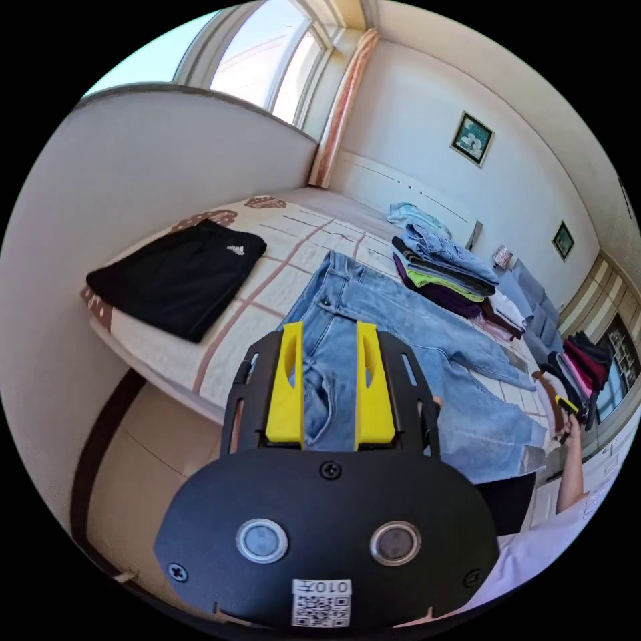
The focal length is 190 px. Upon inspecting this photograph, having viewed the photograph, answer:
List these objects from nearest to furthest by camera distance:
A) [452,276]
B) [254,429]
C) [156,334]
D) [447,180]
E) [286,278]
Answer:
1. [254,429]
2. [156,334]
3. [286,278]
4. [452,276]
5. [447,180]

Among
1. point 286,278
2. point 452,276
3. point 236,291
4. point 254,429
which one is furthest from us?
point 452,276

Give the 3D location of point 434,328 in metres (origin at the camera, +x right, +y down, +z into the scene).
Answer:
(0.324, 0.004, 0.494)

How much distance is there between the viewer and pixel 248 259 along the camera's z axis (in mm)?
458

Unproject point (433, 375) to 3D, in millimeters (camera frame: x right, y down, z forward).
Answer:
(241, 107, 361)

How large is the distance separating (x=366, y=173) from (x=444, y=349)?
2.50 metres

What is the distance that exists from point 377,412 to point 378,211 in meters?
2.50

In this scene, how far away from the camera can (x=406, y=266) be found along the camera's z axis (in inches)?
25.37

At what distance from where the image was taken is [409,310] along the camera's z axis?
0.53 metres

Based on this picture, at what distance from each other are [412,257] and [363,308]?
356mm

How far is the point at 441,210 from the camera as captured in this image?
6.286 feet

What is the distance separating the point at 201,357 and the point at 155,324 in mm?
121

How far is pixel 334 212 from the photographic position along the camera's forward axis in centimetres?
121.8

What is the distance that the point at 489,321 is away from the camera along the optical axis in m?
0.71

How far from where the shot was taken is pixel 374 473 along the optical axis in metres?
0.04

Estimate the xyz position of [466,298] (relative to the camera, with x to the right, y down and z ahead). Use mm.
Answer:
(634, -124, 685)

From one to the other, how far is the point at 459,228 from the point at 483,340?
7.658 feet

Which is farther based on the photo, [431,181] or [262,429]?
[431,181]

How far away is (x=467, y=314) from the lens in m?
0.72

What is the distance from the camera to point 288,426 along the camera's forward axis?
0.07 m

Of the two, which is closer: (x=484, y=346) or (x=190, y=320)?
(x=190, y=320)

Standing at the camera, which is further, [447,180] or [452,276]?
[447,180]

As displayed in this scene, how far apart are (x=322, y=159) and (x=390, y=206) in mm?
1025
